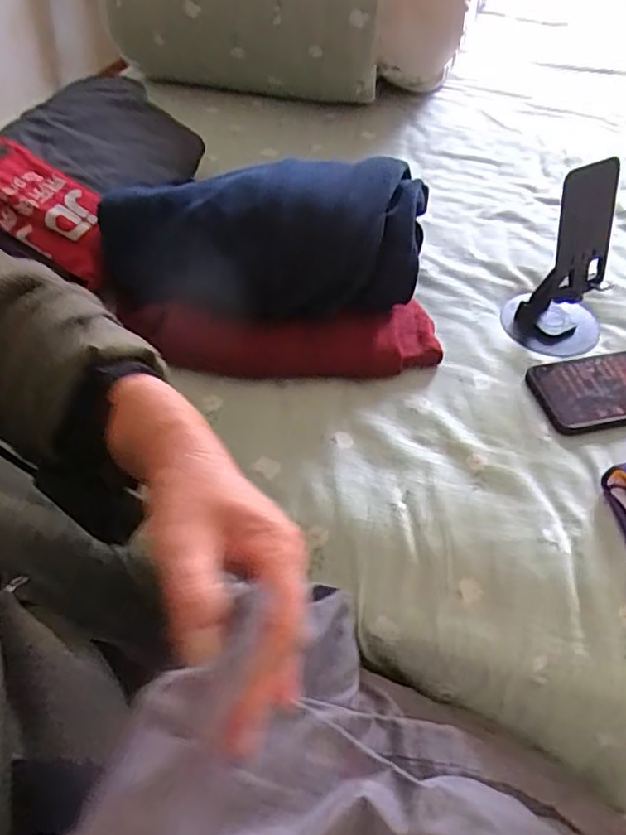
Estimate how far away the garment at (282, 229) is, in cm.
55.5
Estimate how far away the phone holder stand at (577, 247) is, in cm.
55.6
